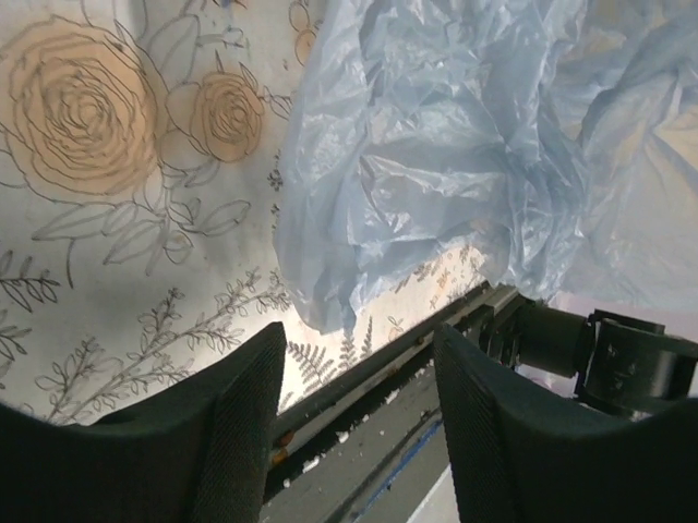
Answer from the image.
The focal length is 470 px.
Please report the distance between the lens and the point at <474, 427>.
8.6 centimeters

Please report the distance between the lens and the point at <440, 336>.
13.1 centimeters

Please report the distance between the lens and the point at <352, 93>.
13.9 centimeters

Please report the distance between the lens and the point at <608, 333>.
39.8 centimeters

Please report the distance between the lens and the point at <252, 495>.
9.9 centimeters

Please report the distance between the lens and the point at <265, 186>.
16.1 centimeters

